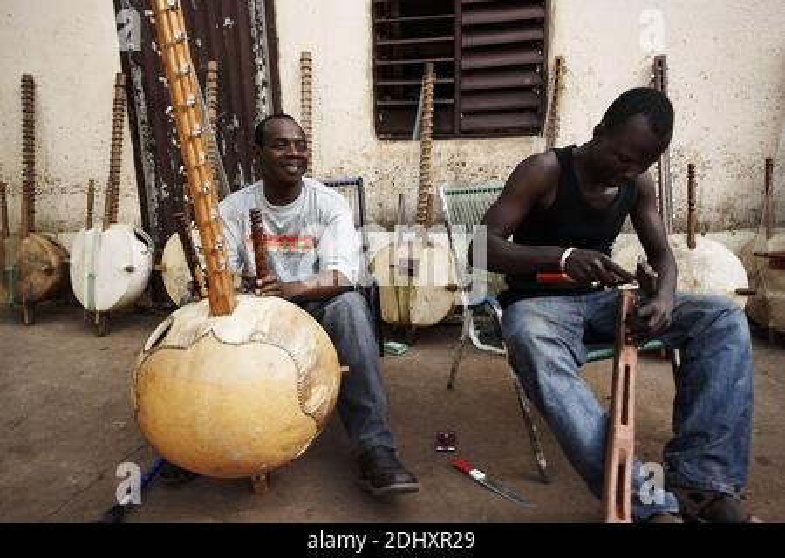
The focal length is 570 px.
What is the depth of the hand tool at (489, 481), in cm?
221.3
